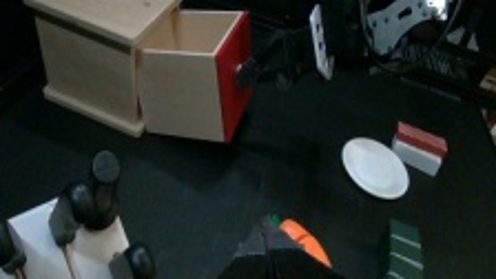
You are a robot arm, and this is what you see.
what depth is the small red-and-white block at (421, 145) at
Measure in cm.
47.9 cm or so.
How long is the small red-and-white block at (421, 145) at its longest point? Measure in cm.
I make the small red-and-white block at (421, 145) about 6.9 cm.
